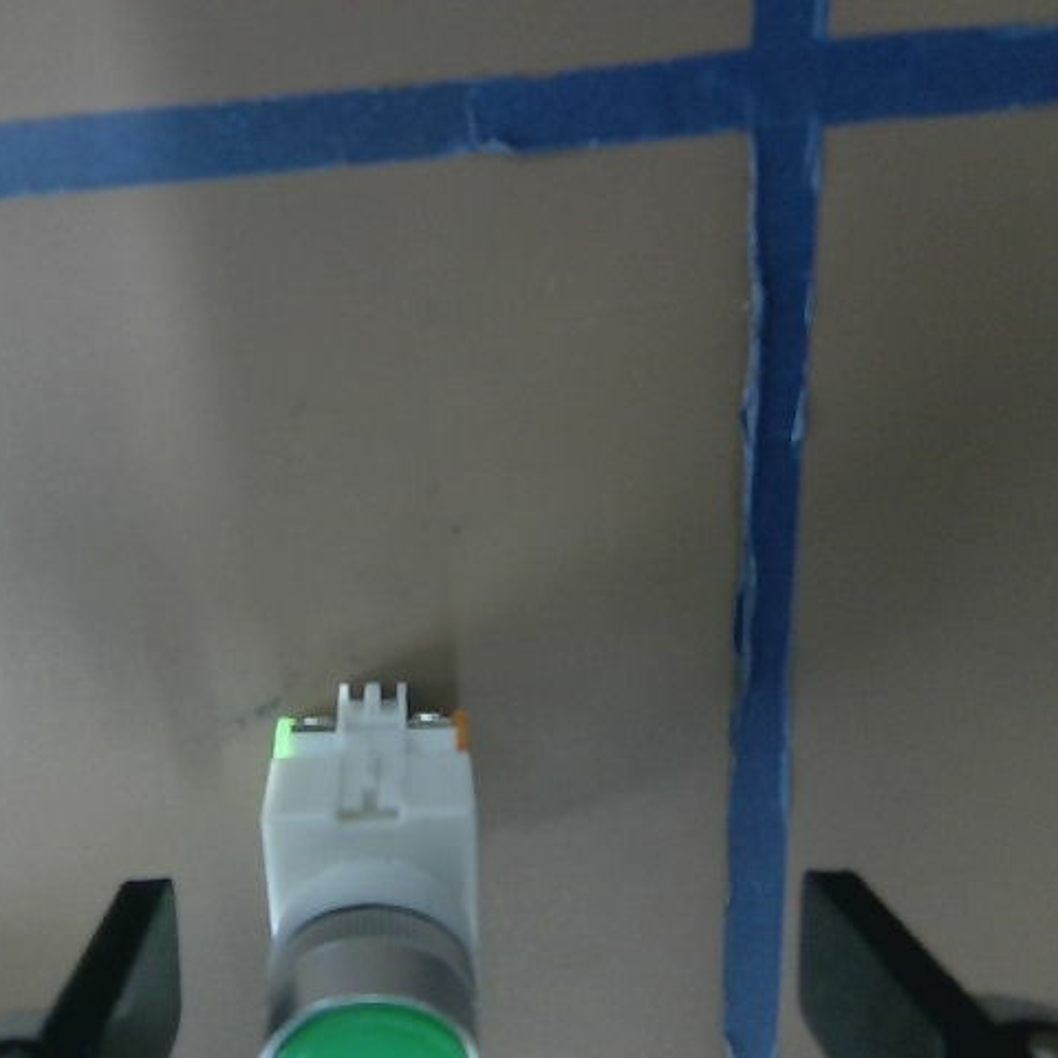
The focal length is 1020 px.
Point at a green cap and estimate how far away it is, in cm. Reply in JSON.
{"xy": [358, 1023], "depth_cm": 11.7}
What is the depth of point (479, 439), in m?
0.15
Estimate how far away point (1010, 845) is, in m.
0.18
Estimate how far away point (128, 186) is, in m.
0.14
